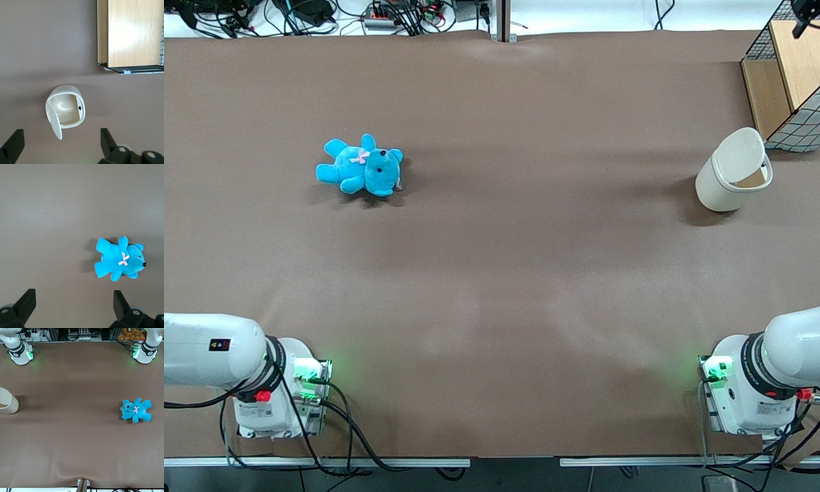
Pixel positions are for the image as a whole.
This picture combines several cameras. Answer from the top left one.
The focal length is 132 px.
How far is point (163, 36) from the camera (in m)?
0.378
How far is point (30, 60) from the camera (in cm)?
54.8
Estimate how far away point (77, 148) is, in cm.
63.7
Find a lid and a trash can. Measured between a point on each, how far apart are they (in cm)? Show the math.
Lid: at (54, 121), depth ≈ 42.5 cm
Trash can: at (70, 109), depth ≈ 52.4 cm
Gap in the image plane ≈ 5.3 cm
Depth gap = 52.4 − 42.5 = 9.9 cm
Distance = √(gap in the image plane² + depth gap²) = √(5.3² + 9.9²) = 11.2 cm
